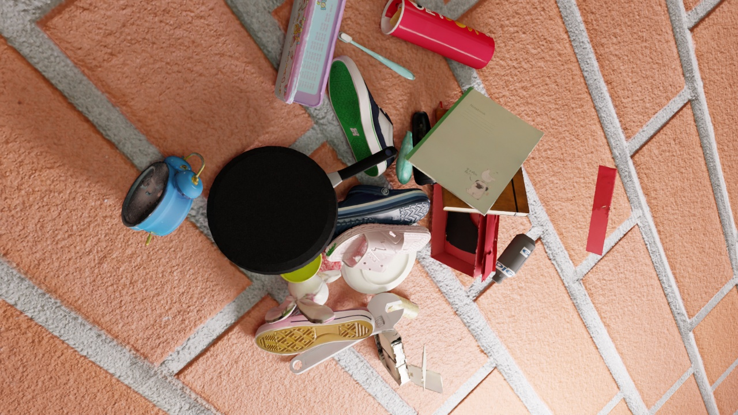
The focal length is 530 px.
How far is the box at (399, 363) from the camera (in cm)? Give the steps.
Edges: (392, 329), (430, 390)
Physical span parallel to the image plane ≈ 15.5 cm
Apparent span = √((430 - 392)² + (390 - 329)²) = 72 px
Distance from the camera = focal length · physical span / apparent span = 530 · 15.5 / 72 = 114.1 cm
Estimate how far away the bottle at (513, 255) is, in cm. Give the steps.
Edges: (528, 236), (495, 281)
Physical span parallel to the image plane ≈ 11.2 cm
Apparent span = √((528 - 495)² + (281 - 236)²) = 56 px
Distance from the camera = focal length · physical span / apparent span = 530 · 11.2 / 56 = 106.0 cm
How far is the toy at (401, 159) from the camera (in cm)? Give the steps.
Edges: (406, 131), (405, 184)
Physical span parallel to the image plane ≈ 10.3 cm
Apparent span = √((406 - 405)² + (184 - 131)²) = 53 px
Distance from the camera = focal length · physical span / apparent span = 530 · 10.3 / 53 = 103.0 cm
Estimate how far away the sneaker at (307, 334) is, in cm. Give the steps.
Edges: (254, 341), (370, 315)
Physical span parallel to the image plane ≈ 24.0 cm
Apparent span = √((370 - 254)² + (341 - 315)²) = 119 px
Distance from the camera = focal length · physical span / apparent span = 530 · 24.0 / 119 = 106.9 cm
